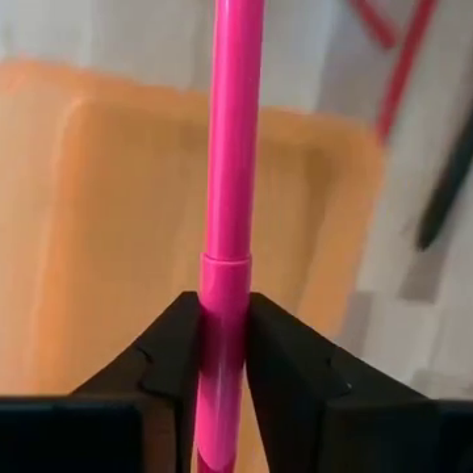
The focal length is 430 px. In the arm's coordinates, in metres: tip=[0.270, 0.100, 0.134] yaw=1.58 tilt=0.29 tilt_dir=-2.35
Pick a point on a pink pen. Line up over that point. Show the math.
Pink pen: at (229, 184)
Going straight down, the gripper lands at: (228, 314)
Gap right in the image ≈ 0.002 m
Gap up in the image ≈ 0.033 m
Image right, in the arm's axes = (cos(yaw), sin(yaw)) = (cos(1.58), sin(1.58)) = (-0.009, 1.000)
Image up, in the arm's axes = (-sin(yaw), cos(yaw)) = (-1.000, -0.009)
Move = gap right · image right + gap up · image up = 0.002 · (-0.009, 1.000) + 0.033 · (-1.000, -0.009) = (-0.033, 0.002) m
Goal = tip + move = (0.270, 0.100) + (-0.033, 0.002) = (0.237, 0.102) m
Length of the move = √((-0.033)² + 0.002²) = 0.033 m
Already lined up (within 0.02 m)? 0.033 ≥ 0.02, so no
